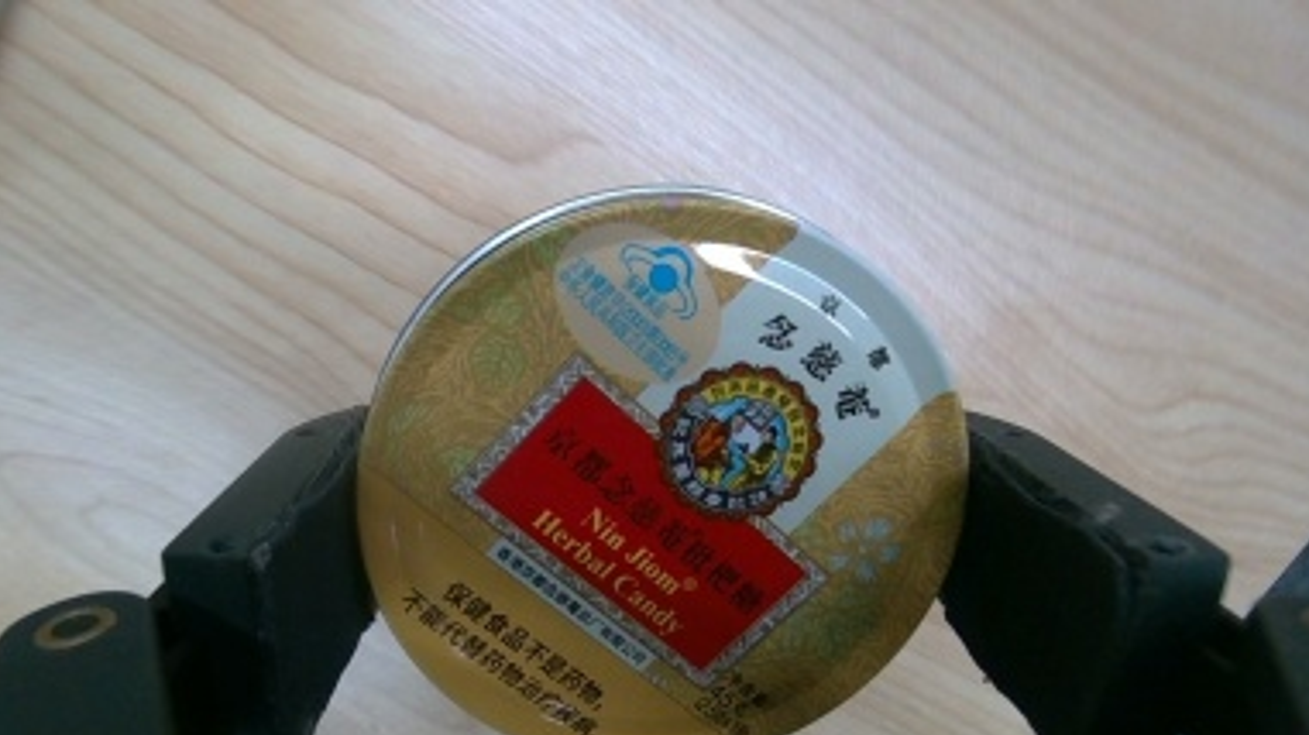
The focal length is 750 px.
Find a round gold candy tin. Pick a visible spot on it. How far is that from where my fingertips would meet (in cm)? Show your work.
Where the fingertips would meet: pixel (648, 455), depth ≈ 11.2 cm
Round gold candy tin: pixel (664, 458), depth ≈ 7.1 cm
Ahead = object depth - fingertip depth = 7.1 - 11.2 = -4.1 cm
Right of the fingertips ≈ -0.2 cm
Down from the fingertips ≈ -0.2 cm
Straight-line distance = √(ahead² + right² + down²) = √((-4.1)² + (-0.2)² + (-0.2)²) = 4.1 cm
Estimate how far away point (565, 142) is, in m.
0.15
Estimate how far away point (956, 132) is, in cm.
15.7
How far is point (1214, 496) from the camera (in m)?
0.18
